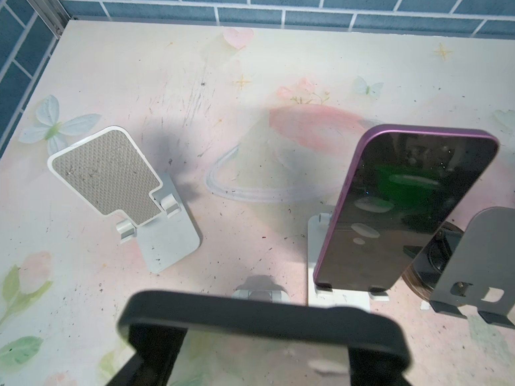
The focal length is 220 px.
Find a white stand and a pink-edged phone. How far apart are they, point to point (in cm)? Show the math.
White stand: at (339, 298), depth ~ 24.0 cm
Pink-edged phone: at (417, 168), depth ~ 12.3 cm
Gap in the image plane ~ 11.5 cm
Depth gap = 24.0 - 12.3 = 11.7 cm
Distance = sqrt(gap in the image plane**2 + depth gap**2) = sqrt(11.5**2 + 11.7**2) = 16.4 cm
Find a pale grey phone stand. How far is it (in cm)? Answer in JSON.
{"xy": [510, 241], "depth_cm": 17.9}
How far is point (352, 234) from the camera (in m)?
0.159
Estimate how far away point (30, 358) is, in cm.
23.8
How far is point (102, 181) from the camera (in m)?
0.199
